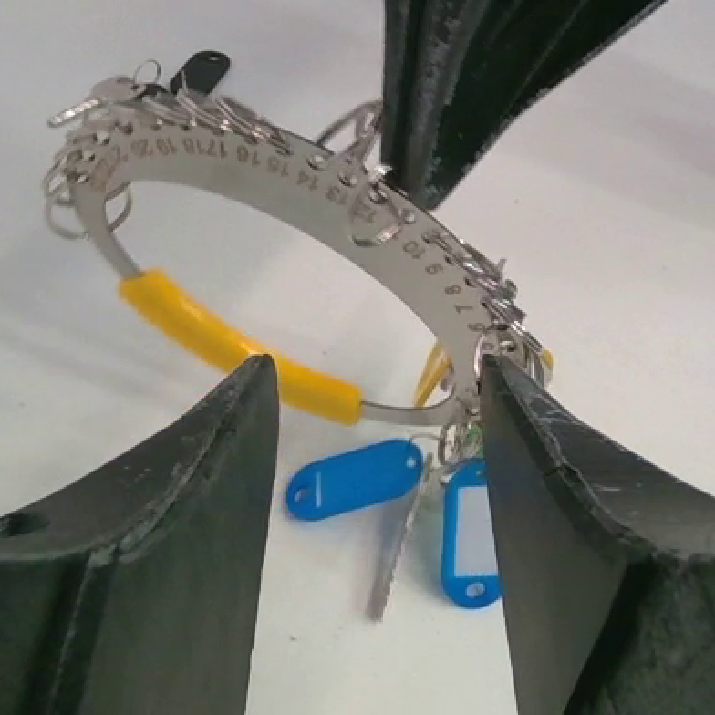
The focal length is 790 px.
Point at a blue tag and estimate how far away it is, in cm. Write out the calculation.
Location: (363, 476)
Endpoints: (287, 499), (422, 460)
Span in pixels = √((422 - 287)² + (499 - 460)²) = 141 px
Real span ≈ 4.7 cm
Depth = focal length × real span / span in pixels = 790 × 4.7 / 141 = 26.3 cm
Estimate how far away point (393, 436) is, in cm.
28.9
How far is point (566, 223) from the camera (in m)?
0.39
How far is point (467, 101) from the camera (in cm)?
16.0
